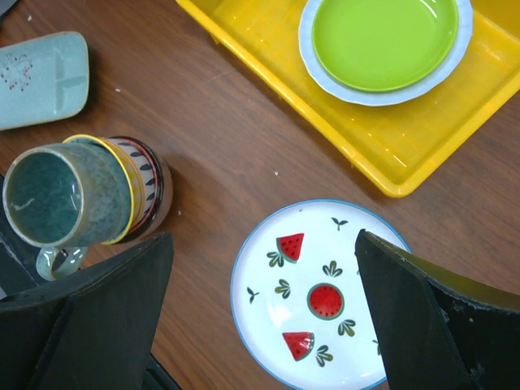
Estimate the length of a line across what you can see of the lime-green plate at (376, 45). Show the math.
Actual size ≈ 14.3 cm
Edge pixels: (314, 45), (451, 45)
Size in the image = 451 - 314 = 137 px
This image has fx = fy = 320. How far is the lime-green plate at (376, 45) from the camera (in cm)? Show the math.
Distance from the camera = focal length × actual size / size in the image = 320 × 14.3 / 137 = 33.4 cm
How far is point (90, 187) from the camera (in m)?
0.29
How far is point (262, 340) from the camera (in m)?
0.36
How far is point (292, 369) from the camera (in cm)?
34.9
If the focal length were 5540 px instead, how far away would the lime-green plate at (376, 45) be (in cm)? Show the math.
Distance from the camera = focal length × actual size / size in the image = 5540 × 14.3 / 137 = 578.3 cm
